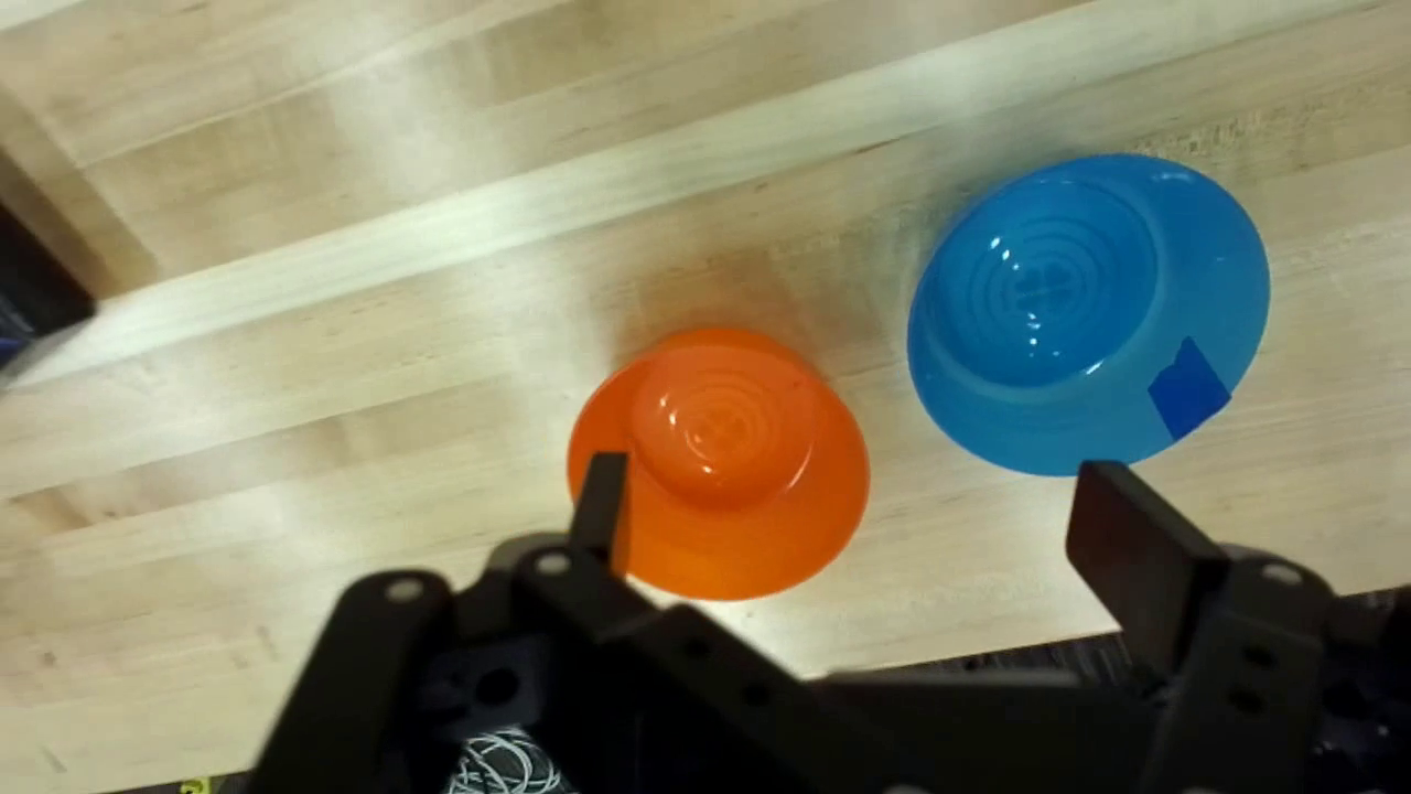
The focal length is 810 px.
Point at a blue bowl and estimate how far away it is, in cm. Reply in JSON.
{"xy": [1087, 313], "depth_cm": 32.6}
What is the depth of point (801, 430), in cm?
35.9
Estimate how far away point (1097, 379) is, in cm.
32.9
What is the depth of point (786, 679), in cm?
8.6
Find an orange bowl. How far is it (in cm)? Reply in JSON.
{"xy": [723, 486], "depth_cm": 37.2}
